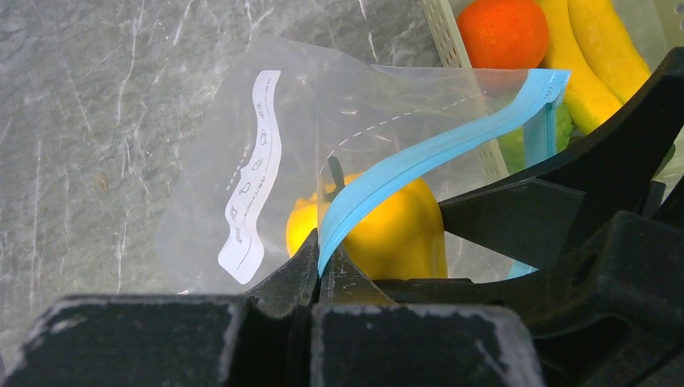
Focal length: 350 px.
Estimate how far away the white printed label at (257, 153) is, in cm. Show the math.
Real size ≈ 21.8 cm
Edges: (236, 279), (272, 70)
Size in pixels = √((272 − 236)² + (279 − 70)²) = 212 px
Distance from the camera = focal length × real size / size in pixels = 350 × 21.8 / 212 = 36.0 cm
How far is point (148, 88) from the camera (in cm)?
36.1
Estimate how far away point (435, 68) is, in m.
0.325
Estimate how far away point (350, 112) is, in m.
0.342
